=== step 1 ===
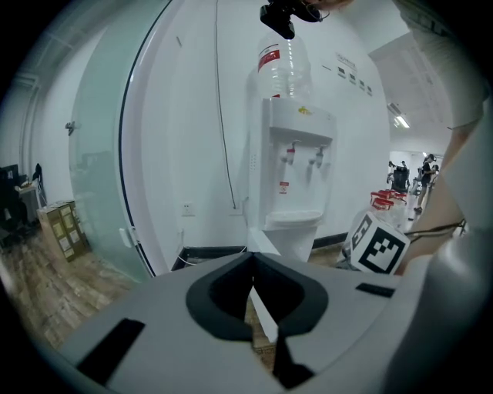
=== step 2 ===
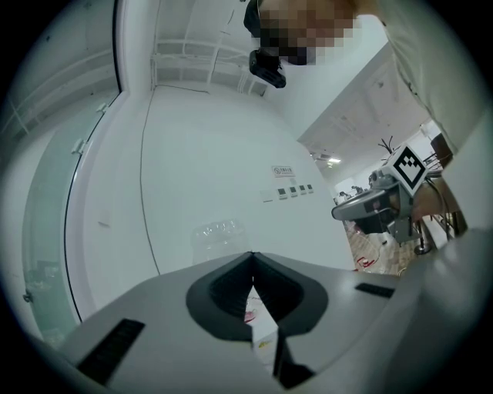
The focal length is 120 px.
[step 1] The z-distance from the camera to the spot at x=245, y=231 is 28.2 in.
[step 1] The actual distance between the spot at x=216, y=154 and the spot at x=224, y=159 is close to 2.0 in.
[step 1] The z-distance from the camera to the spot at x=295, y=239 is 19.4 in.
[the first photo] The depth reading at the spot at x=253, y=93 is 19.8 in.
